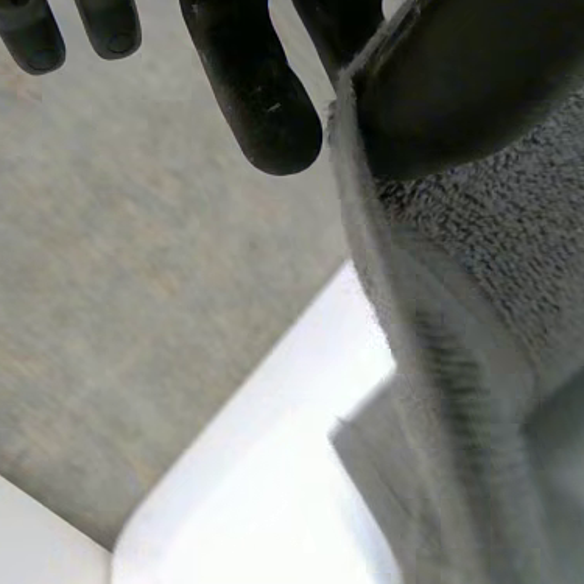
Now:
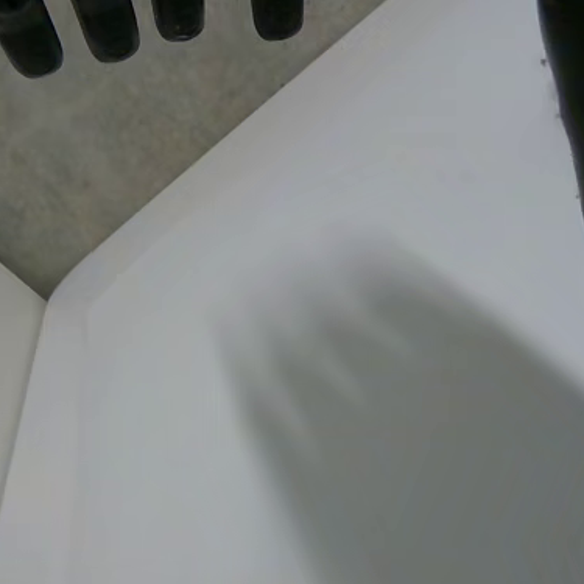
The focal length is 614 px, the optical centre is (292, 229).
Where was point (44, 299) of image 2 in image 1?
[108, 551]
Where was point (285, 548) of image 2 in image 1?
out of view
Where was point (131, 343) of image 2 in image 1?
out of view
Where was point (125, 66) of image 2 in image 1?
[162, 322]
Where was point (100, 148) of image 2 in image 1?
[147, 397]
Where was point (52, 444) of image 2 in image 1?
out of view
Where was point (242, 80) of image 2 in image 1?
[264, 315]
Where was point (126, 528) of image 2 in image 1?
out of view
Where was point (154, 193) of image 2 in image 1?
[199, 429]
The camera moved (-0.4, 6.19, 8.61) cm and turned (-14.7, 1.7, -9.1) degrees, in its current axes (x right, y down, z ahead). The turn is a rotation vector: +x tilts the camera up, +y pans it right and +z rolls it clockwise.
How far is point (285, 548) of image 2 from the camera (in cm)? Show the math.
In image 1: out of view, so can't triangulate
Depth ≈ 20.9 cm
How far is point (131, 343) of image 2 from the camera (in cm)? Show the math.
In image 1: out of view, so can't triangulate
Depth ≈ 40.8 cm
